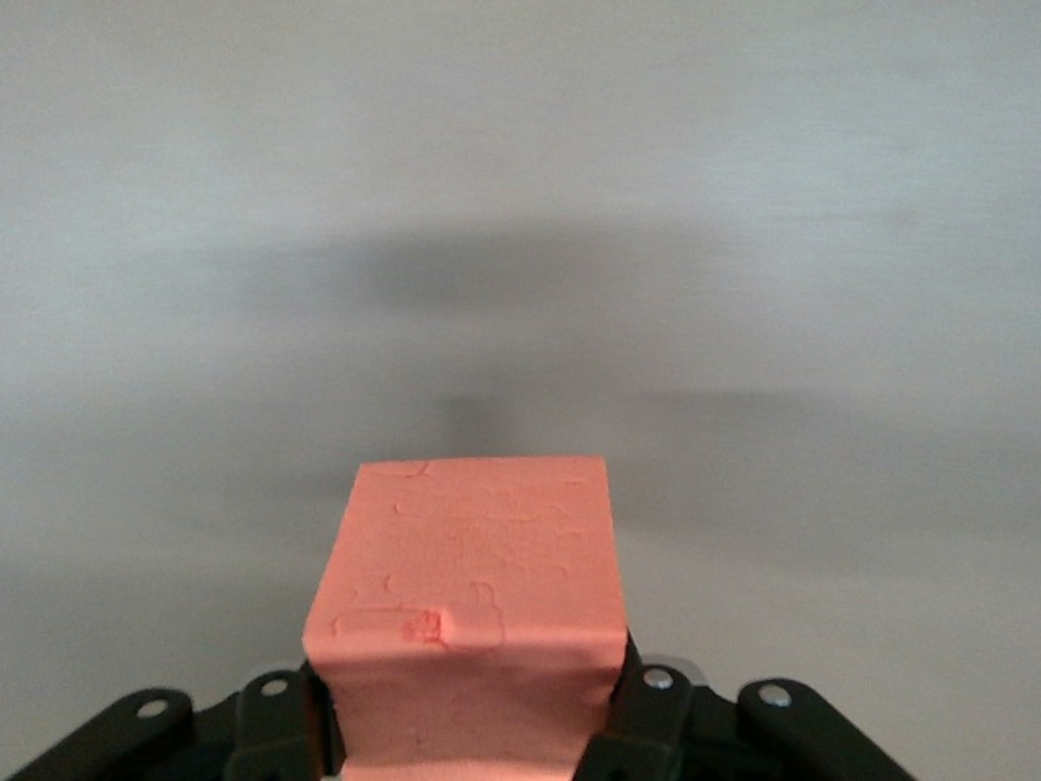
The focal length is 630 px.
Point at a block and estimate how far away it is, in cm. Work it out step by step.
Location: (464, 633)
Opposite edges: (308, 619), (625, 619)
Size in the image = 625 - 308 = 317 px
Actual size ≈ 6.2 cm
Distance from the camera = focal length * actual size / size in the image = 630 * 6.2 / 317 = 12.3 cm
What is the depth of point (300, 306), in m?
0.27
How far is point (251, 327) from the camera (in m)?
0.28
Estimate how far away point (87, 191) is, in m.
0.28
